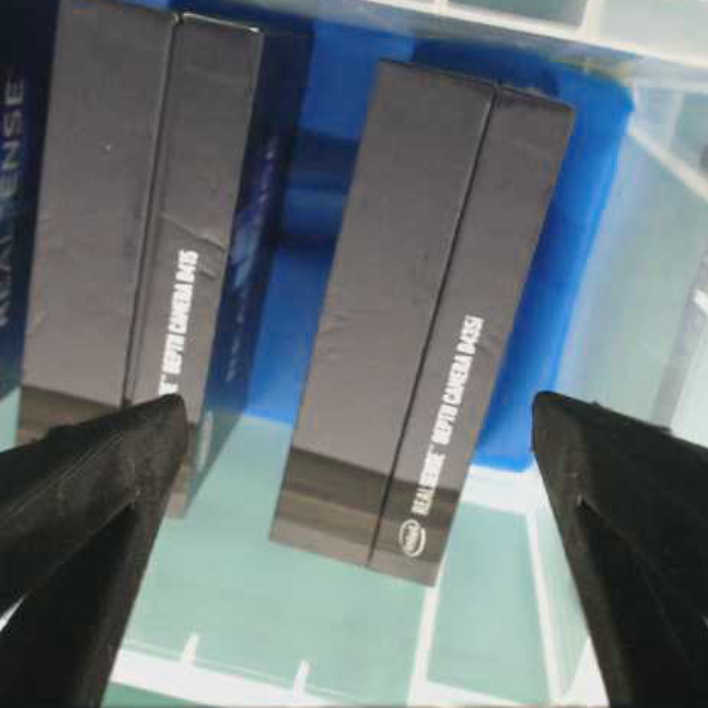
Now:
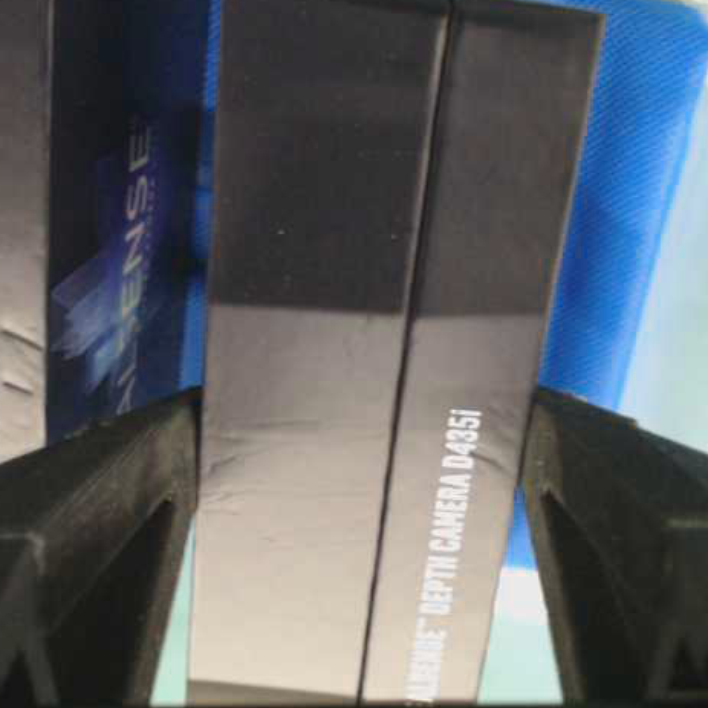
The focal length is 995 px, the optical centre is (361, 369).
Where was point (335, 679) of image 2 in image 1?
[379, 464]
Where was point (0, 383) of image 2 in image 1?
[197, 270]
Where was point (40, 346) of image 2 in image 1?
[223, 249]
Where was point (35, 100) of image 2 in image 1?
[242, 106]
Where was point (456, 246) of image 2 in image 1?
[468, 199]
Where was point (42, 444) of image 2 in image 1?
[215, 310]
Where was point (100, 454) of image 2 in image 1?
on the gripper
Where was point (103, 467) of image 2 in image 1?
on the gripper
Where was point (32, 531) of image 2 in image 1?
on the gripper
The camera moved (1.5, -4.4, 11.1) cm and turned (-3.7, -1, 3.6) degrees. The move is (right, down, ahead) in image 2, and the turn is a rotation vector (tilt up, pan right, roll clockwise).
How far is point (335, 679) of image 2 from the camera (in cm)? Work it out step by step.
Same point in image 1: (379, 464)
Lens distortion: small
With the camera's turn undone = (379, 464) rotated by (3.7, 1, -3.6) degrees = (400, 398)
Shift in y = 398 - 679 = -281 px
Pixels from centre = 398 - 369 = 29 px
Depth = (focal length * move down - pixels from centre * move ahead) / shift = (995 * (-4.4) - 29 * 11.1) / (-281) = (-4378 - 321.9) / (-281) = -4699.9 / (-281) = 16.7 cm
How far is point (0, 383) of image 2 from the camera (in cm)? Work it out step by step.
Same point in image 1: (197, 270)
Lens distortion: small
With the camera's turn undone = (197, 270) rotated by (3.7, 1, -3.6) degrees = (206, 215)
Shift in x = 206 - 0 = 206 px
Pixels from centre = 206 - 361 = -155 px
Depth = (focal length * move right - pixels from centre * move ahead) / shift = (995 * 1.5 - (-155) * 11.1) / 206 = (1492.5 - (-1720.5)) / 206 = 3213 / 206 = 15.6 cm
